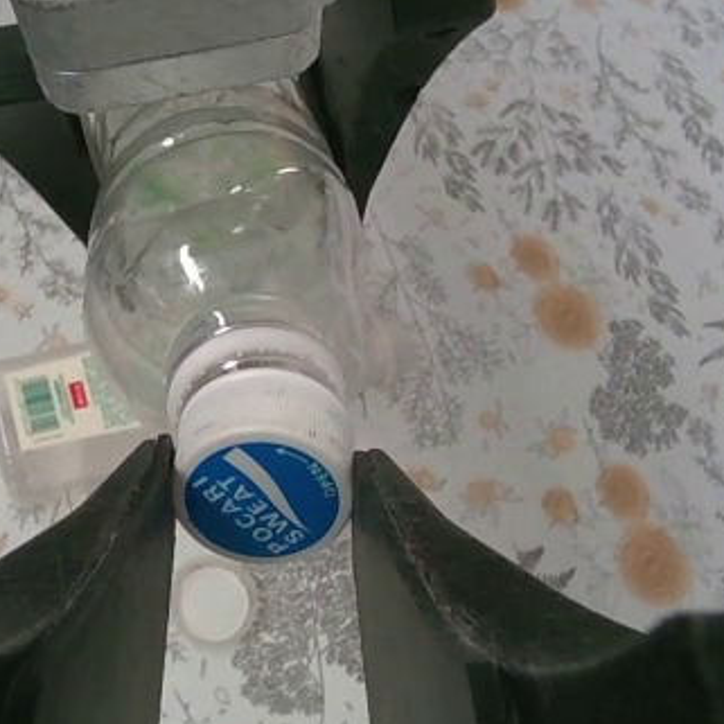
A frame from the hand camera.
(1) If you cut the picture in two and binned the half without the labelled bottle at (222, 289), which half, left or right, did you bin?
Solution: right
(2) If I push the labelled bottle at (222, 289) from its right side, will it move toward the centre or away from the centre of the photo?
Solution: away from the centre
